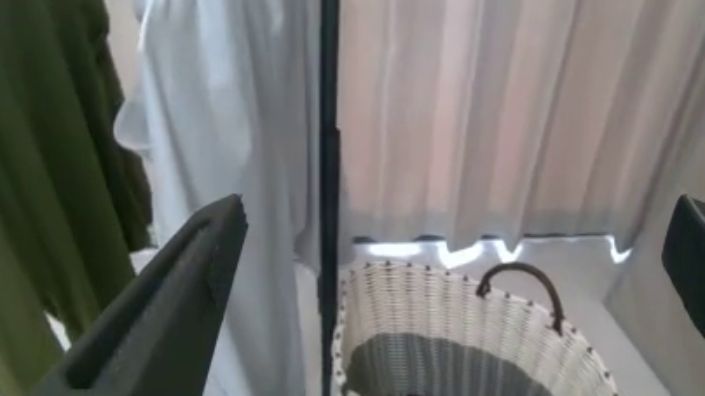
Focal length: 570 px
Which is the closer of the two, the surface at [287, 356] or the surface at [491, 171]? surface at [287, 356]
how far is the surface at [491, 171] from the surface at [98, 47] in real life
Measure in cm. 114
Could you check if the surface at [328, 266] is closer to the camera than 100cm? yes
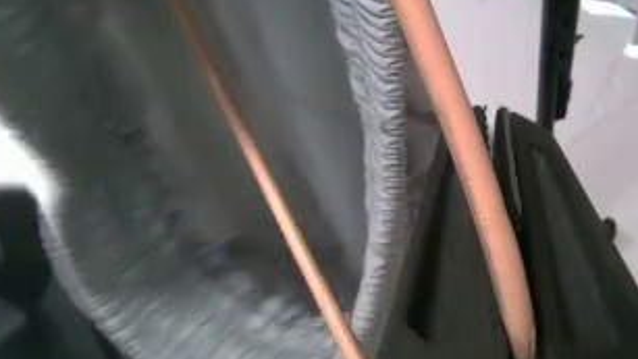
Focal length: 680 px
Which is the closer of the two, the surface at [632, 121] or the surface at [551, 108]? surface at [551, 108]
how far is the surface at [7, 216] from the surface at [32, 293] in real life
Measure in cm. 7
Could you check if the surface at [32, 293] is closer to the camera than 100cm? yes
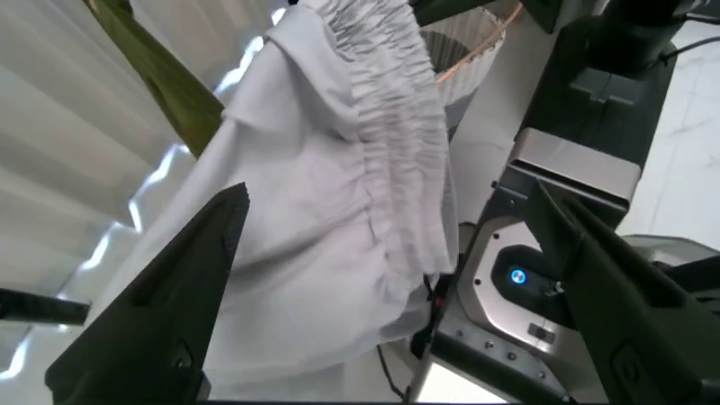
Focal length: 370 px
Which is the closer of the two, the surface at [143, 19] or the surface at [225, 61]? surface at [143, 19]
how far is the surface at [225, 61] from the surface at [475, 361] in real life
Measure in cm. 161
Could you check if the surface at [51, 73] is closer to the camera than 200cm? yes
